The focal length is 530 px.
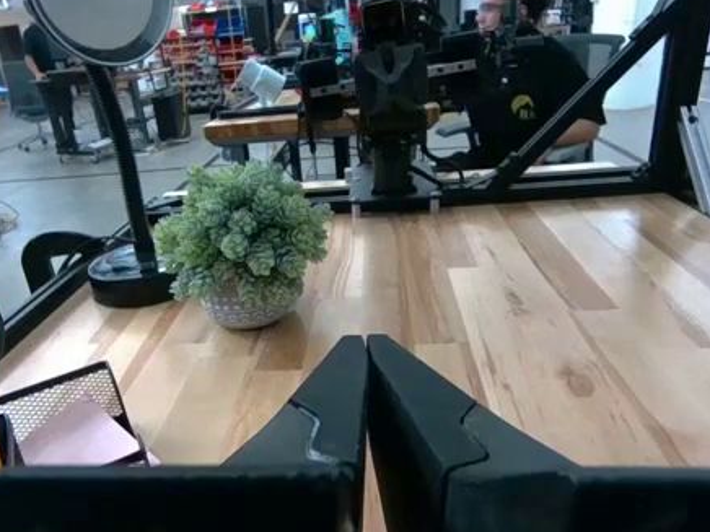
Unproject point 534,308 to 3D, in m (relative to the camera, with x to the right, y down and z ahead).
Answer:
(0.155, 0.037, 0.466)

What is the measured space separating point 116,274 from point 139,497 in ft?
1.828

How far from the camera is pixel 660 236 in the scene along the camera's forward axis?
23.01 inches

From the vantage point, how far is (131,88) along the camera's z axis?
16.586ft

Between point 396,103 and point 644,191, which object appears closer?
point 396,103

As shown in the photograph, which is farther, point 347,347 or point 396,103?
point 396,103

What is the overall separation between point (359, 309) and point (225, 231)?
5.79 inches

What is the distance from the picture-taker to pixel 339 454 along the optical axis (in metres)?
0.060

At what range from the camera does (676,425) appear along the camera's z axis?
12.92 inches

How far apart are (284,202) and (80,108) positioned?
5.761 metres

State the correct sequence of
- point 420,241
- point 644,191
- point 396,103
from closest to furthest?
point 396,103, point 420,241, point 644,191

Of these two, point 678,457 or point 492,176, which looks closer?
point 678,457

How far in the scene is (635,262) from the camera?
0.531m

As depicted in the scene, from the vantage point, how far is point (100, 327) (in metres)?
0.493

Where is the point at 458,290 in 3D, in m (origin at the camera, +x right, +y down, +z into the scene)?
(0.097, 0.023, 0.509)

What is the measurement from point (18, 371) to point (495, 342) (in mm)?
398

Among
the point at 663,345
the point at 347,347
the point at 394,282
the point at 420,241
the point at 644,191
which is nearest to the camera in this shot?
the point at 347,347

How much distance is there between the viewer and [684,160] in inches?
27.19

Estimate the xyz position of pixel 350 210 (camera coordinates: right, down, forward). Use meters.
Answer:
(-0.007, -0.078, 0.749)

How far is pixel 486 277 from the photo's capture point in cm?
53.0

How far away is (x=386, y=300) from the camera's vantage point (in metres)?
0.502

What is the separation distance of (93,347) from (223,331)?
118 mm

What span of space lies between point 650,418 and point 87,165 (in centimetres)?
557.1
